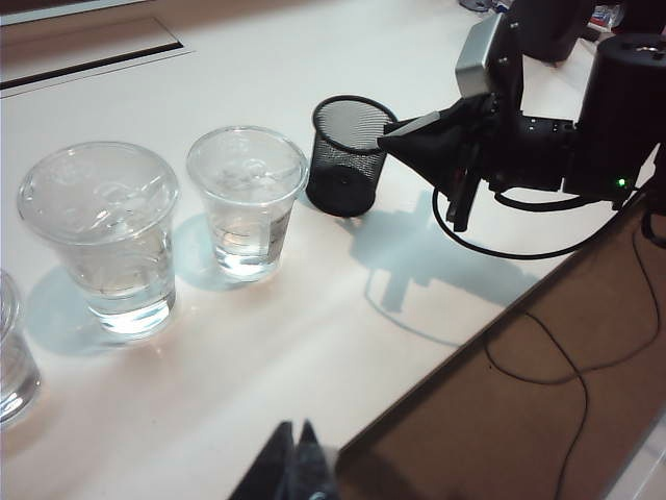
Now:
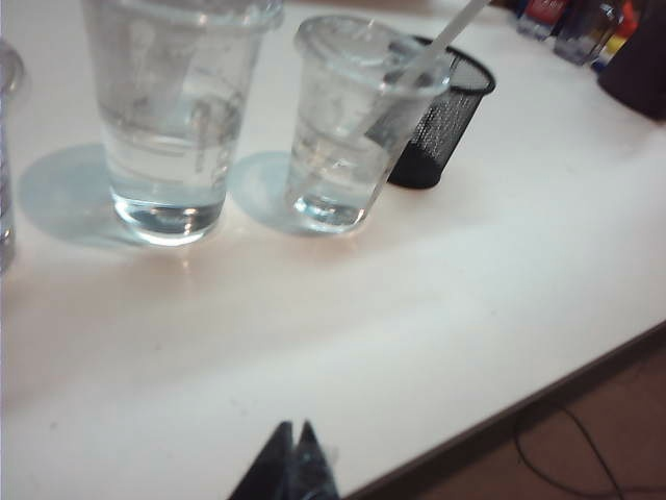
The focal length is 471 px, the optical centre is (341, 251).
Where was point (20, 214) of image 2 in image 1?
[34, 346]
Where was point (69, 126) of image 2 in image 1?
[43, 250]
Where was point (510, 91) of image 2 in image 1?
[412, 77]
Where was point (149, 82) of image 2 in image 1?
[100, 271]
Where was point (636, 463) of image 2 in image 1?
[593, 345]
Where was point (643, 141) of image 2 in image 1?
[537, 97]
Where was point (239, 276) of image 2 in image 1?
[199, 348]
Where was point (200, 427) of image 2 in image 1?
[193, 469]
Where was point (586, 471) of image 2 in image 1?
[548, 361]
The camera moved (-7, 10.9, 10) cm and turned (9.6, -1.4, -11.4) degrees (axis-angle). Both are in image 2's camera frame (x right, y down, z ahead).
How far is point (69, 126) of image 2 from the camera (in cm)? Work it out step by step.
Same point in image 1: (43, 250)
Lens distortion: small
With the camera's turn undone = (43, 250) rotated by (-9.6, 1.4, 11.4) degrees = (56, 271)
Parallax in y = 271 - 126 = 145 px
Pixels from centre = 271 - 251 = 20 px
Depth = (focal length * move down - pixels from centre * move ahead) / parallax = (471 * 10.9 - 20 * 10) / 145 = (5133.9 - 200) / 145 = 4933.9 / 145 = 34.0 cm
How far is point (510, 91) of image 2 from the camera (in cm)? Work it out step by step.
Same point in image 1: (412, 77)
Lens distortion: small
With the camera's turn undone = (412, 77) rotated by (-9.6, 1.4, 11.4) degrees = (445, 179)
Parallax in y = 179 - 91 = 88 px
Pixels from centre = 179 - 251 = -72 px
Depth = (focal length * move down - pixels from centre * move ahead) / parallax = (471 * 10.9 - (-72) * 10) / 88 = (5133.9 - (-720)) / 88 = 5853.9 / 88 = 66.5 cm
